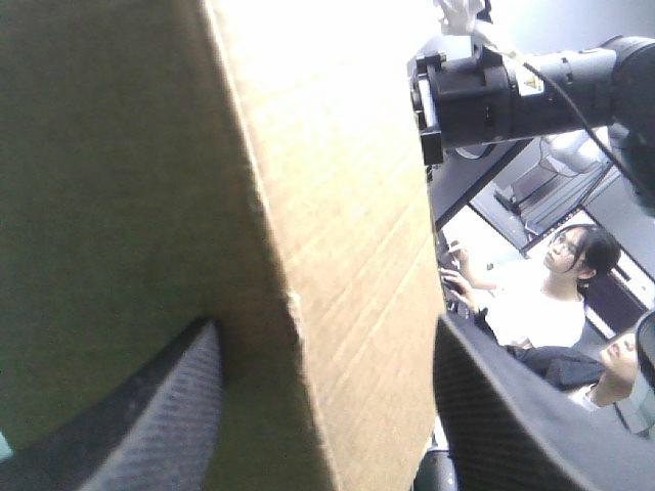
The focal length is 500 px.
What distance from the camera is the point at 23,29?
106mm

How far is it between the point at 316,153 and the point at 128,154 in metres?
0.04

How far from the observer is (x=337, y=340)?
0.444 ft

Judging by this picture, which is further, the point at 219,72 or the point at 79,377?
the point at 79,377

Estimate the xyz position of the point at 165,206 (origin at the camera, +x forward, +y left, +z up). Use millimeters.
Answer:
(110, 34, 3)

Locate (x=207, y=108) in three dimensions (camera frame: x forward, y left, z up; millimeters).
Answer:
(99, 23, 22)

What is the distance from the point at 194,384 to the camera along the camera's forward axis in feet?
0.32

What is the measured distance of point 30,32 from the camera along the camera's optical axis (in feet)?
0.35

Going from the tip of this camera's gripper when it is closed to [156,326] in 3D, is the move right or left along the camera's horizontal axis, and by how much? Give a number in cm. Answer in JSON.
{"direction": "left", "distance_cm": 4.2}

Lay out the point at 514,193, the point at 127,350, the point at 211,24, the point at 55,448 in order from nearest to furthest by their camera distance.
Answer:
the point at 55,448
the point at 211,24
the point at 127,350
the point at 514,193

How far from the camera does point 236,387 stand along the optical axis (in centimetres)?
12.4

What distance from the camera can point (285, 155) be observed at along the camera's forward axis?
0.12m

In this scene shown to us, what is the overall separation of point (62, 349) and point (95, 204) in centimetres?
4.7

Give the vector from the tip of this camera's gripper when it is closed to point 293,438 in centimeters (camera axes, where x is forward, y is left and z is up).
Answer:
(0.6, 0.9, -2.3)

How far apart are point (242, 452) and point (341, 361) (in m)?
0.04

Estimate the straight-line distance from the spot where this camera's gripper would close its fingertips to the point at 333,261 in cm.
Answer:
2.6

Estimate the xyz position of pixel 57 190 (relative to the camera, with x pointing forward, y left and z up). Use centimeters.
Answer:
(11.8, 6.1, 0.7)

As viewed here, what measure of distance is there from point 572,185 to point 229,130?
8.623 ft

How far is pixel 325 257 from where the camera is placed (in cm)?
13.2

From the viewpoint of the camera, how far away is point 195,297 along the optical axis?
0.12 meters

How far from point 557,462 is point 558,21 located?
6.652 feet

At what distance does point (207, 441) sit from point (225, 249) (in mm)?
40

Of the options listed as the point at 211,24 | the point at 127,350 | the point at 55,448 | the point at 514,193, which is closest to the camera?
the point at 55,448

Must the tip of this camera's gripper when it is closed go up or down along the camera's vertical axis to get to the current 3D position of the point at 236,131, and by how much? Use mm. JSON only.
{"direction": "up", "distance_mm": 49}

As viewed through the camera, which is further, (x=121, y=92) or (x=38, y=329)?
(x=38, y=329)

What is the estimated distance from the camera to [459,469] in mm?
103
